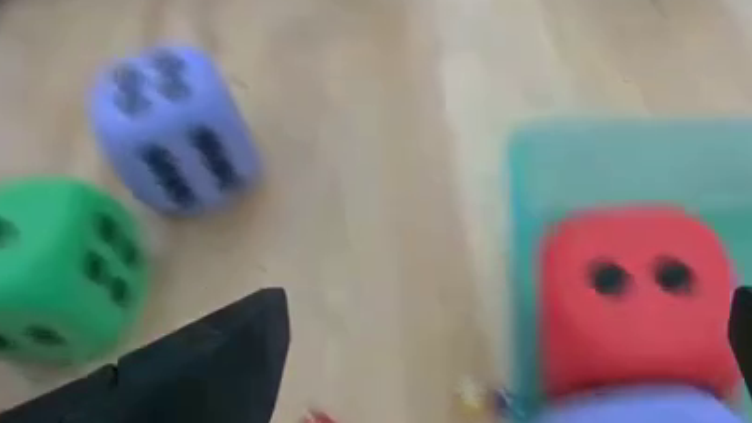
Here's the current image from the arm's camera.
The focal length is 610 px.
With x set to the green die at column 32, row 265's center column, would img[:, x:] contain the purple die at column 170, row 129's center? Answer: yes
Were the purple die at column 170, row 129 and the green die at column 32, row 265 swapped, would the camera then see the purple die at column 170, row 129 to the right or left of the green die at column 32, row 265? Answer: left
